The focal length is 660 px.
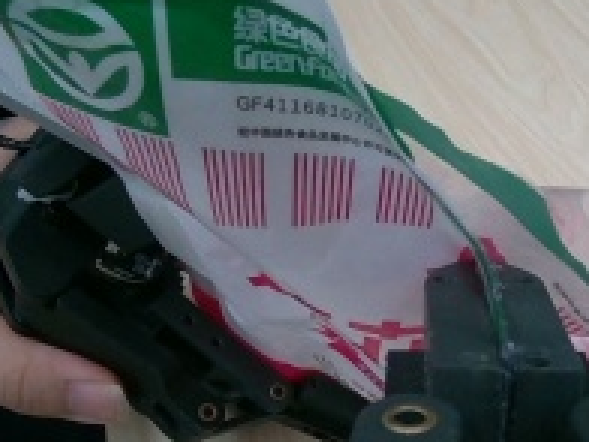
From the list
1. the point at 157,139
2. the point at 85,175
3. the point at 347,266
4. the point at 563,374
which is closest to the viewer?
the point at 563,374

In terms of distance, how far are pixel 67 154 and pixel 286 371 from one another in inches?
3.16

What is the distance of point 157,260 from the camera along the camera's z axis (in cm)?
19.0

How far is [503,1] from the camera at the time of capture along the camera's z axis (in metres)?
0.415

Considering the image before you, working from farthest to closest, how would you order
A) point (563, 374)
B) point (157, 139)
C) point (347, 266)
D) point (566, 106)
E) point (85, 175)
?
point (566, 106) → point (85, 175) → point (347, 266) → point (157, 139) → point (563, 374)

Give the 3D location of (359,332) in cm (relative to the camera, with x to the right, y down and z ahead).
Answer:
(1.5, 2.5, 14.7)

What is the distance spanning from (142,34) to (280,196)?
3.4 centimetres

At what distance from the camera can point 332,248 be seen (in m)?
0.125

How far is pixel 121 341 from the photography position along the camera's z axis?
185mm

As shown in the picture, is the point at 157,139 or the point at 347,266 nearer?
the point at 157,139

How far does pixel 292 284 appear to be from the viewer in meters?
0.133

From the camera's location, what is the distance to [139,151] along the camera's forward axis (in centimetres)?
10.4

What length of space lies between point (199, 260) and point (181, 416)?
0.069 metres

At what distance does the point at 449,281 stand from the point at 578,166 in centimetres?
21.8

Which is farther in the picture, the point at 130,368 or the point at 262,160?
the point at 130,368

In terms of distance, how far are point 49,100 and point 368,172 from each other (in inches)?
2.35

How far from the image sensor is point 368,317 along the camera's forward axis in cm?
14.2

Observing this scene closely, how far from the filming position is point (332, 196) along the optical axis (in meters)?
0.113

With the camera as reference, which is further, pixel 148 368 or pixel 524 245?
pixel 148 368

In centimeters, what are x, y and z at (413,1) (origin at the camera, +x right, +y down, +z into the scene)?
(7.8, -14.2, 42.9)

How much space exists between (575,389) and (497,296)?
0.083 ft

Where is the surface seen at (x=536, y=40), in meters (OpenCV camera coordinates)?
(0.144, -0.108, 0.378)

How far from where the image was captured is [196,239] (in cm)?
13.0
